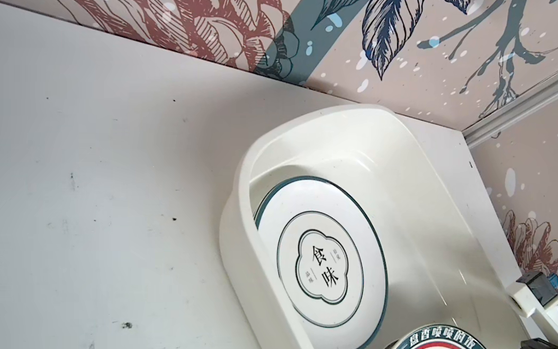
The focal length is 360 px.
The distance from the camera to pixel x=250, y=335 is 33.4 cm.
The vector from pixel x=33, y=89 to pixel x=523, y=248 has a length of 92.3 cm.
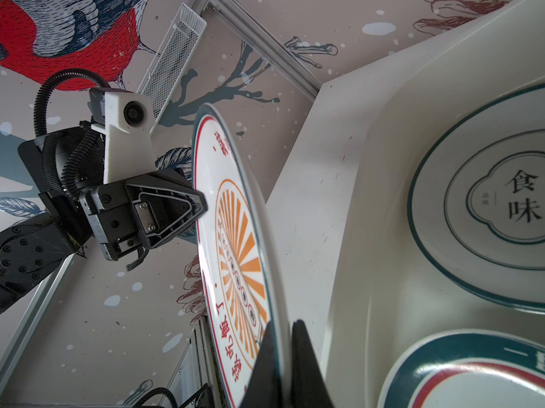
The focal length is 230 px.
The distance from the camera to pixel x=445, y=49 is 21.4 cm.
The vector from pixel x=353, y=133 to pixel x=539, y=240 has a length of 31.8 cm.
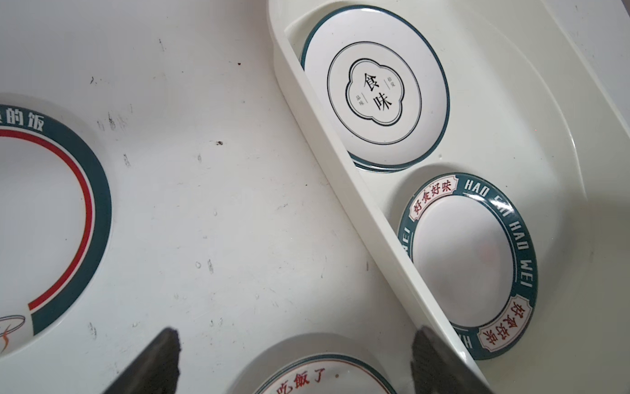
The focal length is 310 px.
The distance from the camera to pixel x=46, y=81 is 25.0 cm.
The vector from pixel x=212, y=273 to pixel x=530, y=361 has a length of 34.9 cm.
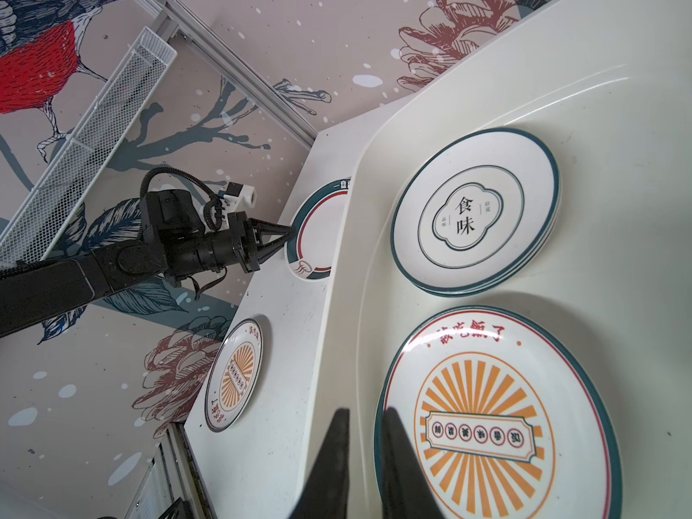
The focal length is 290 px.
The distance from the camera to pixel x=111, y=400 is 62.2 cm.
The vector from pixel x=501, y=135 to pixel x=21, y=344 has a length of 80.4 cm.
